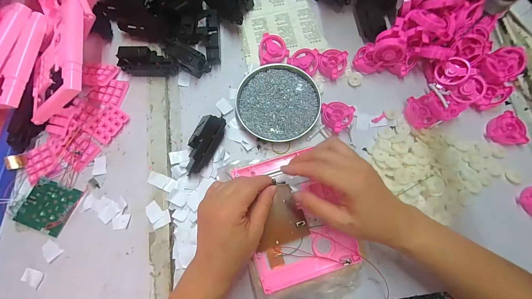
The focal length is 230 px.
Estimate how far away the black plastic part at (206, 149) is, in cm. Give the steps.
Edge pixels: (221, 116), (188, 175)
Actual size ≈ 10.8 cm
Size in pixels = √((221 - 188)² + (175 - 116)²) = 68 px
Distance = focal length · actual size / size in pixels = 230 · 10.8 / 68 = 36.5 cm
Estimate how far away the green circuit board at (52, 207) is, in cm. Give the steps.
Edge pixels: (60, 184), (32, 228)
Actual size ≈ 8.0 cm
Size in pixels = √((60 - 32)² + (228 - 184)²) = 52 px
Distance = focal length · actual size / size in pixels = 230 · 8.0 / 52 = 35.4 cm
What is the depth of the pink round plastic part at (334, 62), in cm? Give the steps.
Edge pixels: (333, 48), (333, 80)
Actual size ≈ 5.6 cm
Size in pixels = 80 - 48 = 32 px
Distance = focal length · actual size / size in pixels = 230 · 5.6 / 32 = 40.2 cm
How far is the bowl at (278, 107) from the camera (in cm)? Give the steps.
Edge pixels: (235, 102), (321, 102)
Actual size ≈ 14.7 cm
Size in pixels = 321 - 235 = 86 px
Distance = focal length · actual size / size in pixels = 230 · 14.7 / 86 = 39.3 cm
